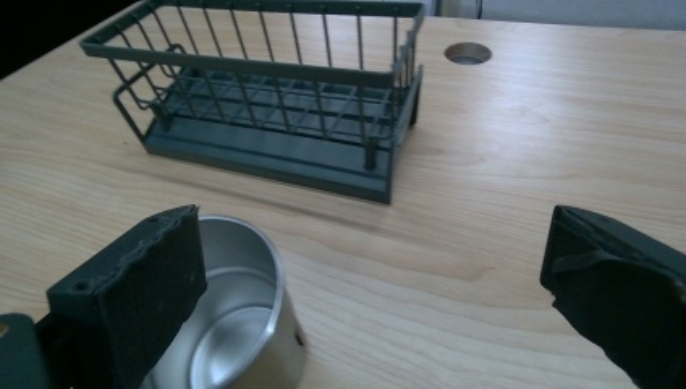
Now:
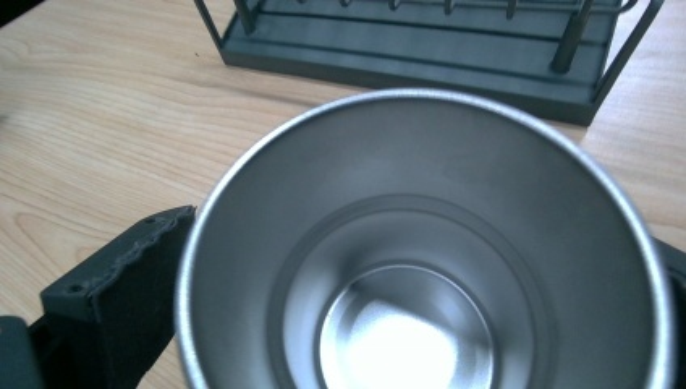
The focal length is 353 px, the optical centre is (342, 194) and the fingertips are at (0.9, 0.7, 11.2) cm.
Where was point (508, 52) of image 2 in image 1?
[342, 155]
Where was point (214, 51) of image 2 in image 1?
[139, 142]
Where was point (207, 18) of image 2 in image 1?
[129, 119]
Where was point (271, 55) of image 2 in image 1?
[182, 150]
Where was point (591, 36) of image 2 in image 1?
[388, 146]
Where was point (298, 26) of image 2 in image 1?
[203, 128]
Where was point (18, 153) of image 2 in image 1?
out of view
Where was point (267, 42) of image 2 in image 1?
[180, 140]
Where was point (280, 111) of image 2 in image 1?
[186, 193]
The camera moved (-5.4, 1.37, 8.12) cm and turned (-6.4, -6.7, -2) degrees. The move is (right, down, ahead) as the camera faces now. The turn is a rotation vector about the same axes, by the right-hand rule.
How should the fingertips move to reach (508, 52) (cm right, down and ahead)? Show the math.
Match in image 1: (342, 155)
Lens distortion: small
Without the rotation = (342, 155) rotated by (6.4, 6.7, 2) degrees = (386, 115)
Shift in x = 386 − 508 = -122 px
Pixels from centre = 386 − 342 = 44 px
Depth = (focal length × move right − pixels from centre × move ahead) / shift = (353 × (-5.4) − 44 × 8.12) / (-122) = (-1906.2 − 357.28) / (-122) = -2263.48 / (-122) = 18.6 cm
Right of the camera ≈ 8.9 cm
Down from the camera ≈ -7.5 cm
Offset = (right, down, depth) − fingertips = (8.9, -7.5, 18.6) − (0.9, 0.7, 11.2) = (8.0, -8.2, 7.4) cm
Between the fingers? no
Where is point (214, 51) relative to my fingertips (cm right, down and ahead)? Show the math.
Match in image 1: (139, 142)
Lens distortion: small
Without the rotation = (139, 142) rotated by (6.4, 6.7, 2) degrees = (189, 99)
Shift in y = 99 − 51 = 48 px
Pixels from centre = 99 − 194 = -95 px
Depth = (focal length × move down − pixels from centre × move ahead) / shift = (353 × 1.37 − (-95) × 8.12) / 48 = (483.61 − (-771.4)) / 48 = 1255.01 / 48 = 26.1 cm
Right of the camera = (x − centre x) × depth / focal length = (214 − 342) × 26.1 / 353 = -9.5 cm
Down from the camera = (y − centre y) × depth / focal length = (51 − 194) × 26.1 / 353 = -10.6 cm
Offset = (right, down, depth) − fingertips = (-9.5, -10.6, 26.1) − (0.9, 0.7, 11.2) = (-10.4, -11.3, 14.9) cm
Between the fingers? no
